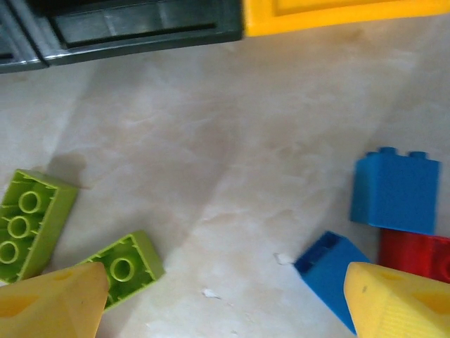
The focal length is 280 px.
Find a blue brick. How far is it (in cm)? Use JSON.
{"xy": [394, 186], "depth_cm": 14.2}
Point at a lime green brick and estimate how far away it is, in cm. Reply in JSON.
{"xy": [131, 262], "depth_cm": 15.9}
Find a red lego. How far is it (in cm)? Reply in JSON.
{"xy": [422, 255], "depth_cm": 14.7}
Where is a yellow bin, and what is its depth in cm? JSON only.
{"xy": [268, 17], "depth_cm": 15.1}
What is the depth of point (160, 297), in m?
0.176
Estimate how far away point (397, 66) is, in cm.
18.0
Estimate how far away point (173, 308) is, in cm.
17.5
